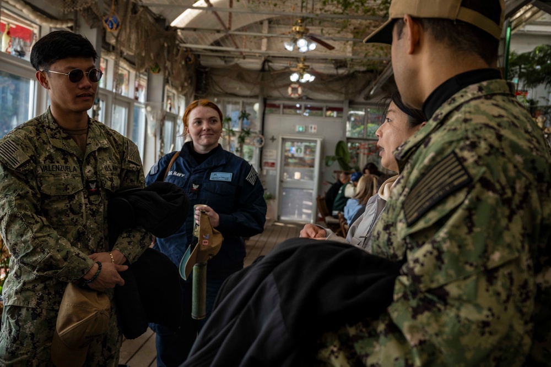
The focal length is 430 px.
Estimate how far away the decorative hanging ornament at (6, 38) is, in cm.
462.5
